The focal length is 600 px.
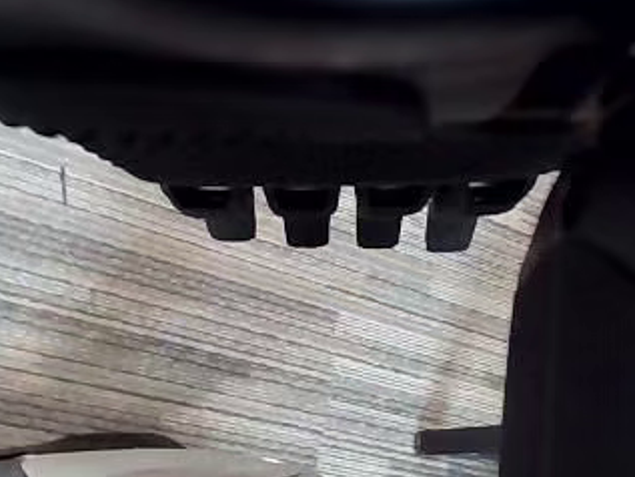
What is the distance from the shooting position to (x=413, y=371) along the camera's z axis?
1.767 feet

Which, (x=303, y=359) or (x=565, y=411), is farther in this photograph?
(x=303, y=359)

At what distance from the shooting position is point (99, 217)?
18.55 inches

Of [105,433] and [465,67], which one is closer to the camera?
[465,67]

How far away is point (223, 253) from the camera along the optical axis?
499 millimetres

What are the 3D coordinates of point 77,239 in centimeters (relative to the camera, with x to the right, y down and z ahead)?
(-18.1, 0.2, 46.2)

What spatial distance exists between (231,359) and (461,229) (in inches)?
15.59

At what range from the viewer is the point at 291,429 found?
1.587ft

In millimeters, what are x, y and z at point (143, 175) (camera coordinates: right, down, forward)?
(-22, -8, 79)

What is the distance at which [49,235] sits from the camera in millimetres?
455

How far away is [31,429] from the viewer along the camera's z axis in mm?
423

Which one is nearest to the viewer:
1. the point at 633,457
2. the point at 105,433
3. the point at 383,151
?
the point at 633,457

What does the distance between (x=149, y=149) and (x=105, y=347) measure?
0.416 m

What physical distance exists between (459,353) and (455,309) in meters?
0.043

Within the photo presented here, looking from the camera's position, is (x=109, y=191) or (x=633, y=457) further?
(x=109, y=191)

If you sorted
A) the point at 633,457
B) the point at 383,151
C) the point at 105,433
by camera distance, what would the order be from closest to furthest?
the point at 633,457, the point at 383,151, the point at 105,433

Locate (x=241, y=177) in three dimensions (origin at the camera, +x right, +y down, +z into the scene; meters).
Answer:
(-0.010, -0.008, 0.078)

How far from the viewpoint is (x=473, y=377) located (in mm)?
562

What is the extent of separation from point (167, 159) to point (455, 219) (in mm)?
53

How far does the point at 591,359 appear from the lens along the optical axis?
0.046 meters

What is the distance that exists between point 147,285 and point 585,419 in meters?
0.453

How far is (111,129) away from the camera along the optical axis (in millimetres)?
66

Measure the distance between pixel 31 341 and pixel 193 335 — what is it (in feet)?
0.377
